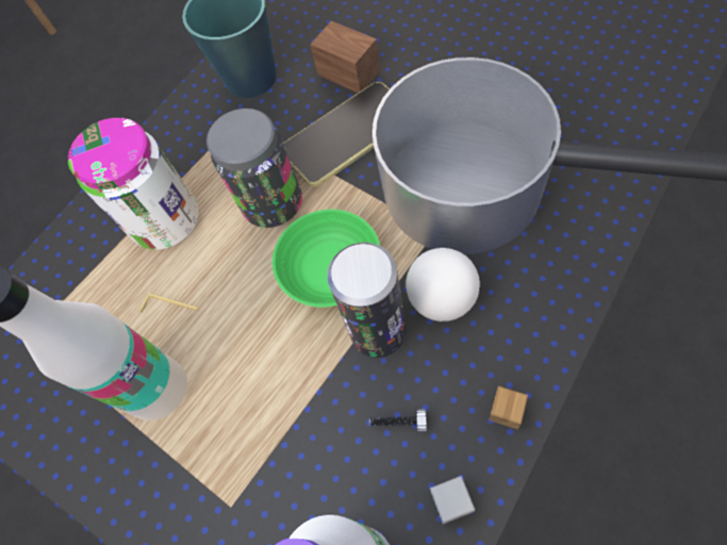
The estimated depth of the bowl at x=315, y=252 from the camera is 59.8cm.
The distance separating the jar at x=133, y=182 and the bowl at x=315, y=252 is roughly 18.1cm.
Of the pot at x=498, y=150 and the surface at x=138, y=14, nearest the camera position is the pot at x=498, y=150.
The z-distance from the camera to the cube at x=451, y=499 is 46.1cm.
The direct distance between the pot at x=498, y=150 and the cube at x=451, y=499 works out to 35.9cm.
